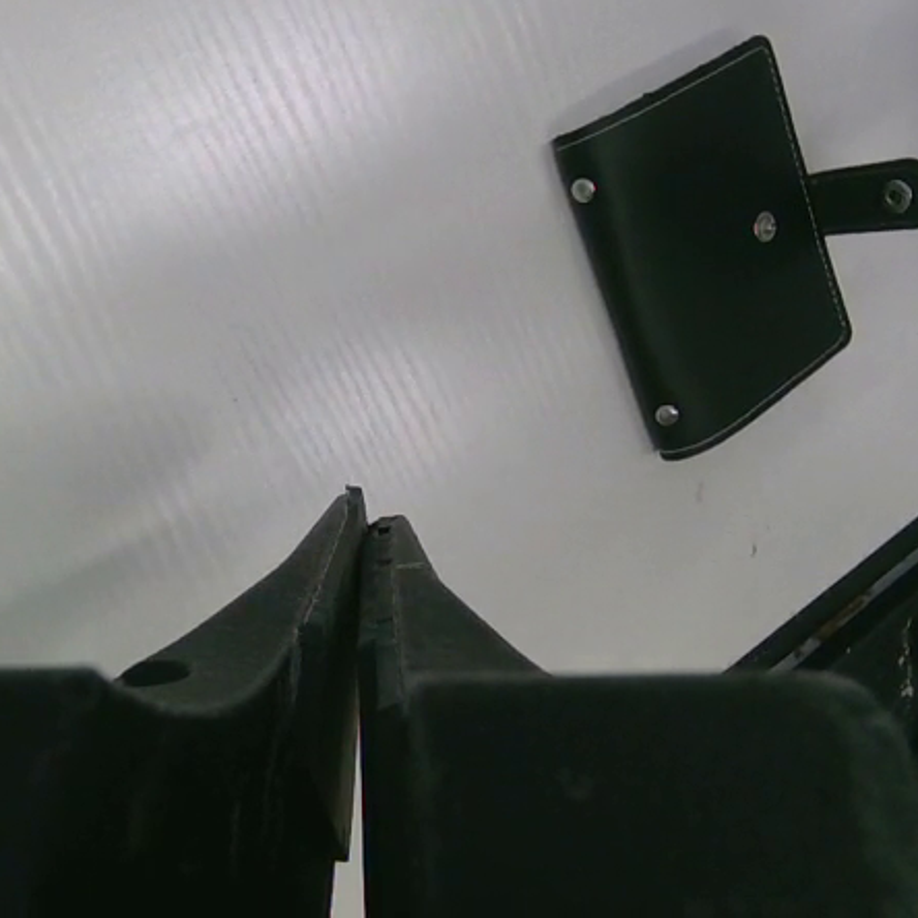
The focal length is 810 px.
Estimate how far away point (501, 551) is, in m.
0.240
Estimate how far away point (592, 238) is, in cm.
23.2
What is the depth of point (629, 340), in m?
0.239
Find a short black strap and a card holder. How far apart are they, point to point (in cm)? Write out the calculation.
Short black strap: pixel (898, 193), depth ≈ 23.8 cm
Card holder: pixel (706, 220), depth ≈ 23.8 cm
Difference in the image plane ≈ 5.9 cm
Depth difference = 23.8 − 23.8 = 0.0 cm
Straight-line distance = √(difference in the image plane² + depth difference²) = √(5.9² + 0.0²) = 5.9 cm
